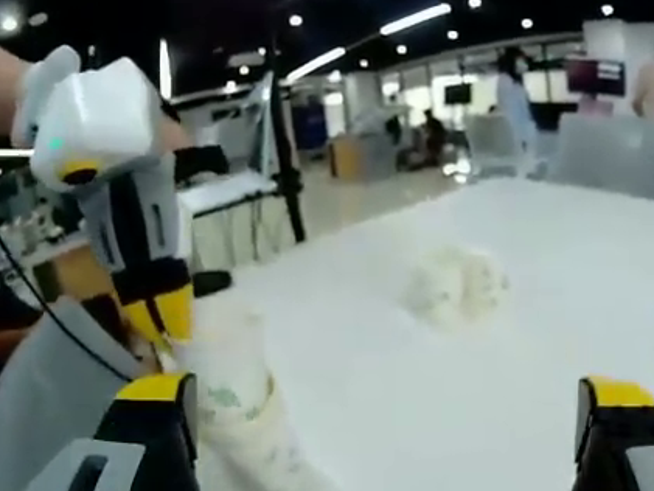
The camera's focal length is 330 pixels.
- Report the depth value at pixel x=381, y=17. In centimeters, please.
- 416.8 cm
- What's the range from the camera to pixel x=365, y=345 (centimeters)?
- 38.7 cm
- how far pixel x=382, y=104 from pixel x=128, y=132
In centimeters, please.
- 613.1 cm
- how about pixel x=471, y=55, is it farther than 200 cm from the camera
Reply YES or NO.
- YES
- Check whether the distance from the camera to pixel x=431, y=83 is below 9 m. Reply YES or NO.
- YES
